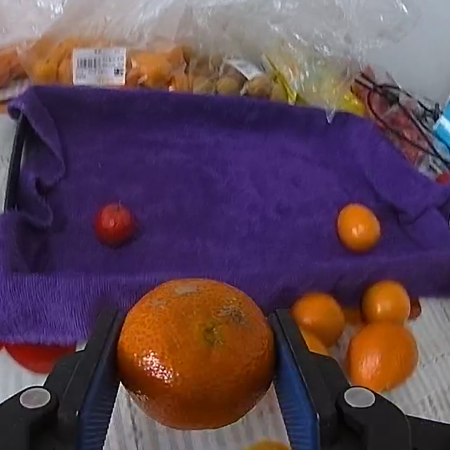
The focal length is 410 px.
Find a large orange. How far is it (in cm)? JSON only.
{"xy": [196, 355], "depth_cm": 9.0}
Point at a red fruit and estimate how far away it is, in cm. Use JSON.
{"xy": [115, 225], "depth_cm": 24.1}
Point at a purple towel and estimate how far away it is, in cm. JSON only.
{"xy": [234, 188], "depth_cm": 31.9}
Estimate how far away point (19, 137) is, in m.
0.267
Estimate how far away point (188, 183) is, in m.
0.311
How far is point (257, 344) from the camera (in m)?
0.097
